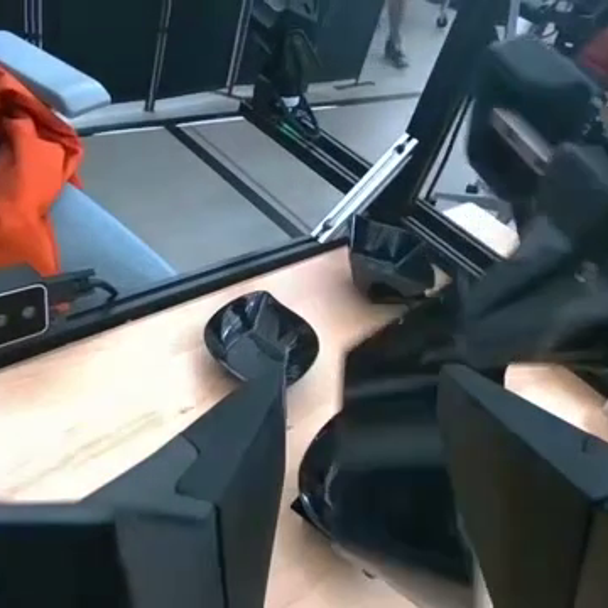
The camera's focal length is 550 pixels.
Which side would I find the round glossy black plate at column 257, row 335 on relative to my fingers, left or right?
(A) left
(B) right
A
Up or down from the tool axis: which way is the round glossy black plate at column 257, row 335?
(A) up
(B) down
B
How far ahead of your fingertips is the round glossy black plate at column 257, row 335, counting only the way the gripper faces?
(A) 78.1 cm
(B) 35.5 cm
B
